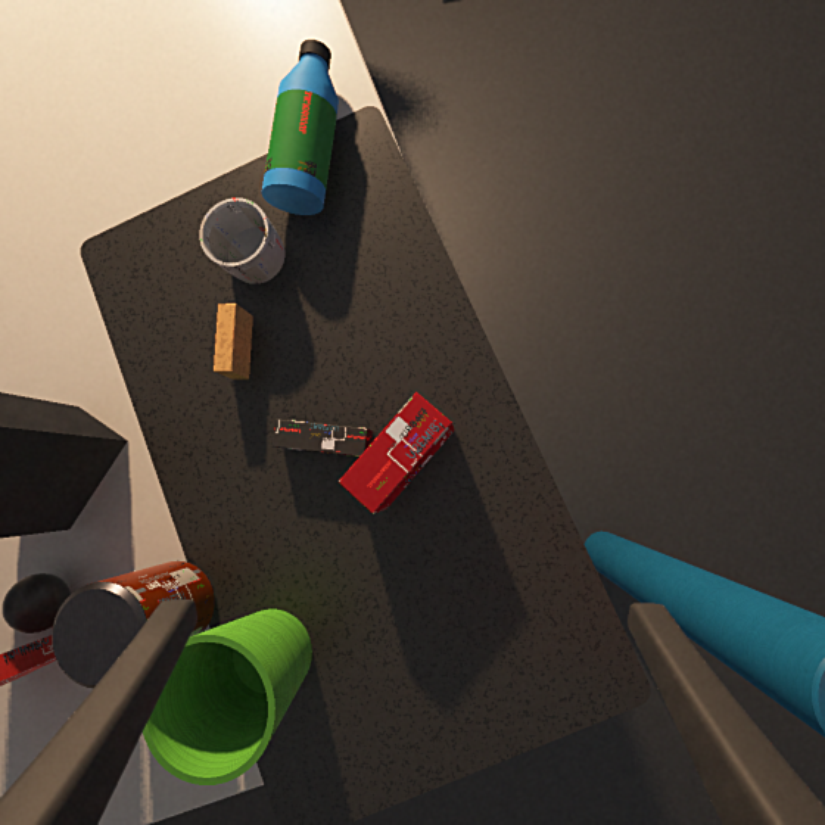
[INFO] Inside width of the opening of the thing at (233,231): 58 mm
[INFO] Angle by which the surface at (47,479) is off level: 90°
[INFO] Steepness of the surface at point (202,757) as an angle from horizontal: 85°
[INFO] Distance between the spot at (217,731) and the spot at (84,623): 126 mm
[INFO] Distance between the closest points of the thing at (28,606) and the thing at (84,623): 56 mm
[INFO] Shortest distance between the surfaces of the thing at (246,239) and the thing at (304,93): 15 mm
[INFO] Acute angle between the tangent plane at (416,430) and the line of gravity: 90°
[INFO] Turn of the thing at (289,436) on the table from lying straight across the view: 7°
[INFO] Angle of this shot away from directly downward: 9°
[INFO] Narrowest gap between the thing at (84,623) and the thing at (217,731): 16 mm
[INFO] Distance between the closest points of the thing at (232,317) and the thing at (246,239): 30 mm
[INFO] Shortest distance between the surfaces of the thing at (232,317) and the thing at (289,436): 56 mm
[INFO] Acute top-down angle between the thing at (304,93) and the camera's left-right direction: 83°
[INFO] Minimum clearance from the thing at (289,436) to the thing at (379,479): 4 mm
